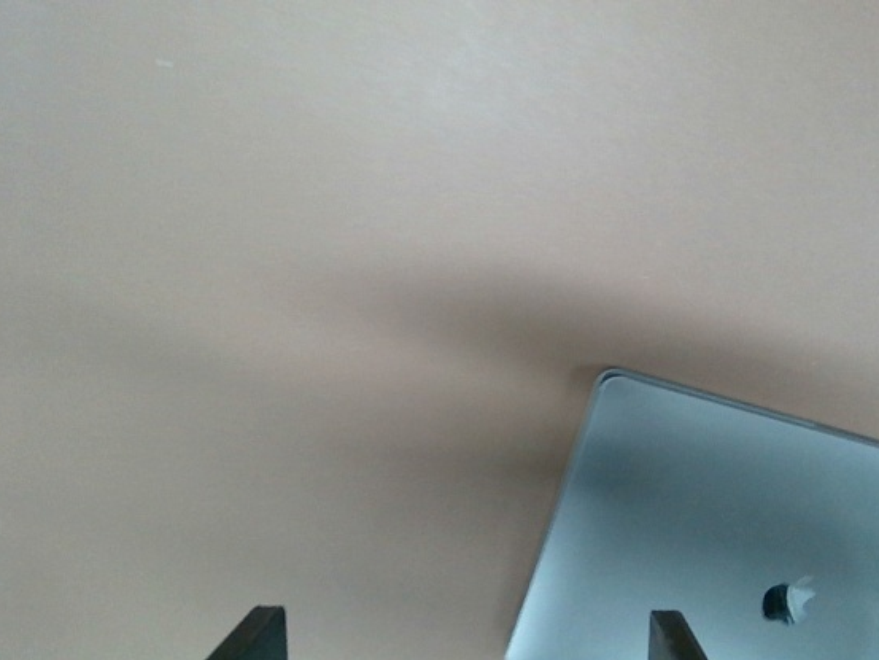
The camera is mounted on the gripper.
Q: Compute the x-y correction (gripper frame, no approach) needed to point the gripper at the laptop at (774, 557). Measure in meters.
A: Right by 0.171 meters, down by 0.058 meters
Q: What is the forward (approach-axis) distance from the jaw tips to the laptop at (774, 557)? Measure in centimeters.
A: Roughly 20.2 centimeters
